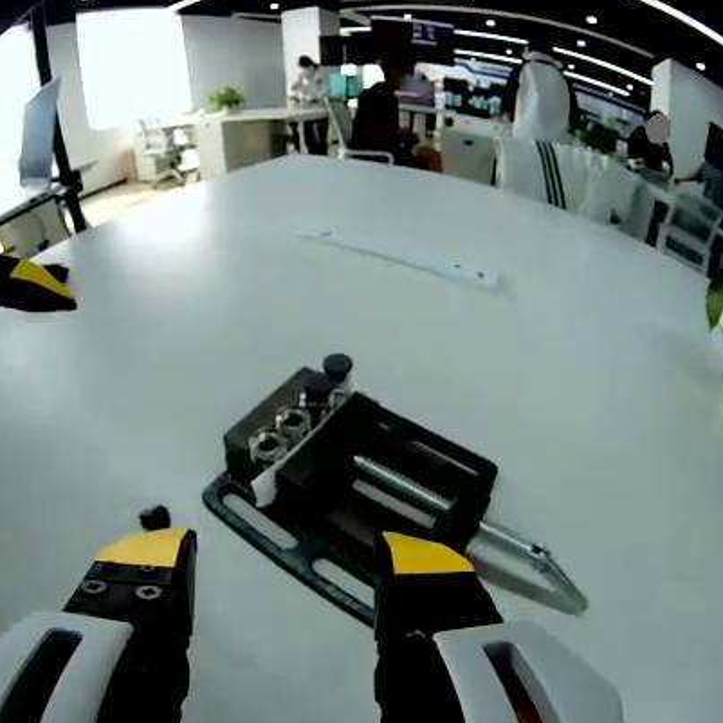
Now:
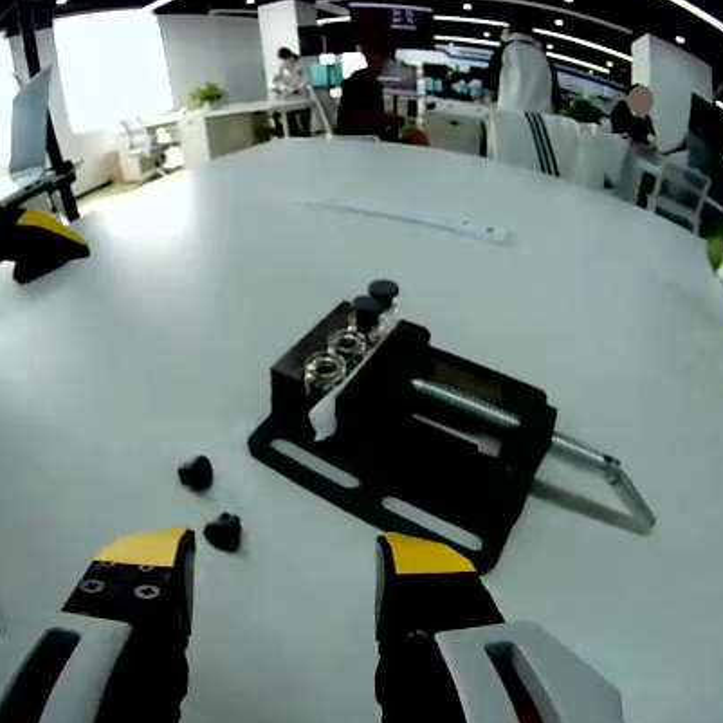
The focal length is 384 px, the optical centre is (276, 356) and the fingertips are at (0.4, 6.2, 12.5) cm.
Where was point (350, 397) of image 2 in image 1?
[291, 471]
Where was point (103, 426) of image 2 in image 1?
[82, 460]
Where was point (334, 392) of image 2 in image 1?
[275, 466]
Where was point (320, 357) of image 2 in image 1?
[266, 432]
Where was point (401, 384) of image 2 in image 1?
[344, 459]
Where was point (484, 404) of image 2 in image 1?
[418, 487]
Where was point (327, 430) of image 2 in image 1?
[266, 499]
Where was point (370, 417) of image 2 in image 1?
[313, 486]
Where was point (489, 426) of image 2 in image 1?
[422, 506]
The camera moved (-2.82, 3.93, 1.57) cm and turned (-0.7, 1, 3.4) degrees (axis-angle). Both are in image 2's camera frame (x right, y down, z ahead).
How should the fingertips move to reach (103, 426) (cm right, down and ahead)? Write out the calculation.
In image 1: (82, 460)
Lens distortion: too large to triangulate
Depth by eye ≈ 24.1 cm
Right of the camera ≈ -11.9 cm
Down from the camera ≈ 4.8 cm
From the fingertips = (right, down, depth) - fingertips = (-11.9, 4.8, 24.1) - (0.4, 6.2, 12.5) = (-12.3, -1.4, 11.6) cm
Between the fingers? no
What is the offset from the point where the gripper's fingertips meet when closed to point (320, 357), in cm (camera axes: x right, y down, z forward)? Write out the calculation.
In image 1: (266, 432)
Lens distortion: small
Without the rotation = (266, 432) rotated by (0.7, -1, -3.4) degrees = (264, 428)
Shift in y = 428 - 357 = 71 px
Pixels from centre = 428 - 356 = 72 px
Depth = (focal length · move down - pixels from centre · move ahead) / shift = (384 · 3.93 - 72 · 1.57) / 71 = (1509.12 - 113.04) / 71 = 1396.08 / 71 = 19.7 cm
Right of the camera = (x - centre x) · depth / focal length = (320 - 276) · 19.7 / 384 = 2.3 cm
Down from the camera = (y - centre y) · depth / focal length = (357 - 356) · 19.7 / 384 = 0.1 cm
From the fingertips = (right, down, depth) - fingertips = (2.3, 0.1, 19.7) - (0.4, 6.2, 12.5) = (1.9, -6.1, 7.2) cm
Between the fingers? no
